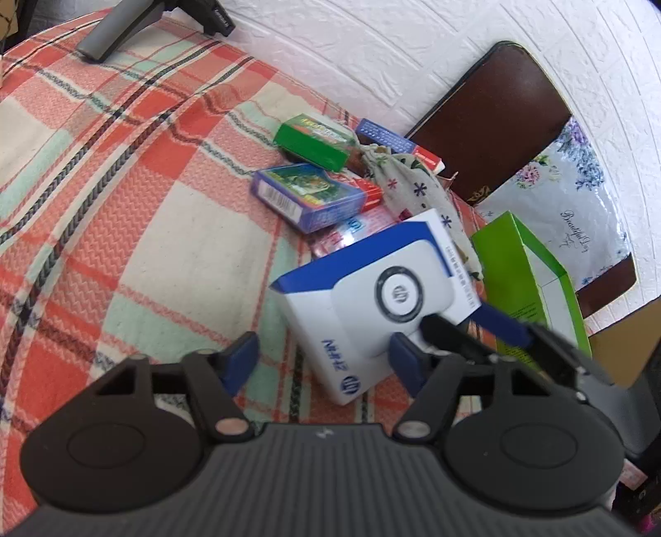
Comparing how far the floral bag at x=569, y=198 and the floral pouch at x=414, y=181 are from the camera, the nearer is the floral pouch.
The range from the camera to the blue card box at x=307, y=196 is 7.8 inches.
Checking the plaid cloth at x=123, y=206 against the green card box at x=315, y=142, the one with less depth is the plaid cloth.
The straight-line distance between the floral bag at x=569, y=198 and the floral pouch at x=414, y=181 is 17.0 inches.
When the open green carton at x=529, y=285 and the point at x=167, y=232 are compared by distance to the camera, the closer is the point at x=167, y=232.
